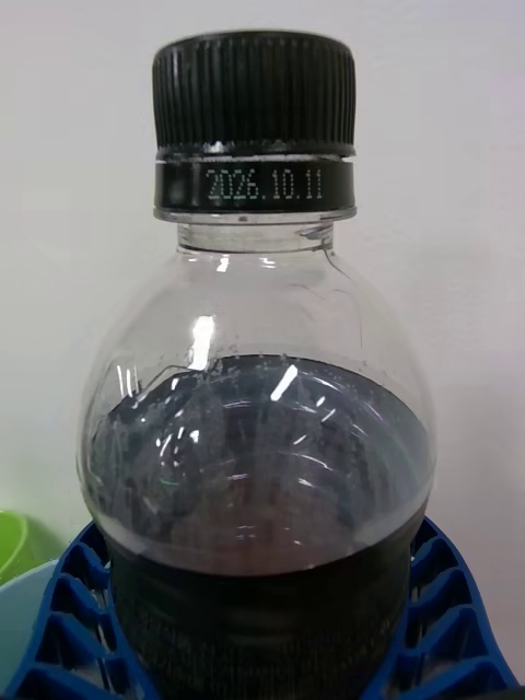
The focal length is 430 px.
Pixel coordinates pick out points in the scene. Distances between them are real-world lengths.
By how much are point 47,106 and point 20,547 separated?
13.89 inches

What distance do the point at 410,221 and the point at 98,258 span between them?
18.6 cm

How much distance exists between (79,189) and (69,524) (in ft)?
0.969

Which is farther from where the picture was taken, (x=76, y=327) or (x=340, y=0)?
(x=76, y=327)

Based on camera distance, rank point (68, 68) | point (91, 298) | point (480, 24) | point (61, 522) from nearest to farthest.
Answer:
1. point (480, 24)
2. point (68, 68)
3. point (91, 298)
4. point (61, 522)

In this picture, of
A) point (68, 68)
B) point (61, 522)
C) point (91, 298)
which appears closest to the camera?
point (68, 68)

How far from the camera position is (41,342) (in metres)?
0.319

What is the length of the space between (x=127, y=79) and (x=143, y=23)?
27mm

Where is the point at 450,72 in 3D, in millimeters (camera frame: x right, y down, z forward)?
(89, -131, 197)

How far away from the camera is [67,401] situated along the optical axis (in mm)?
330

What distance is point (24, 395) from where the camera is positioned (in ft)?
1.157

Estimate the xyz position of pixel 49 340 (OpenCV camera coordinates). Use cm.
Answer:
(-15.3, -0.9, 31.4)

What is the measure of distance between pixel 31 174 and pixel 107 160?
6.1cm

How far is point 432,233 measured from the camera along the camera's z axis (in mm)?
219

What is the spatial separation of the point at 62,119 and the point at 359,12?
6.68 inches

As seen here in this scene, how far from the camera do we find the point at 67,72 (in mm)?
239

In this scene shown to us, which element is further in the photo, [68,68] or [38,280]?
[38,280]

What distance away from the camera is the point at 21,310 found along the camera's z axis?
31.7cm

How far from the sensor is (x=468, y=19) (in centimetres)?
19.0

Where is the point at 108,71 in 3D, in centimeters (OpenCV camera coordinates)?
(-8.1, -15.4, 23.2)

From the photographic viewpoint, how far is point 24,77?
9.79 inches

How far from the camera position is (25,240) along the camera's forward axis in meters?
0.290

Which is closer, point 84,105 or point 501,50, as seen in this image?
point 501,50
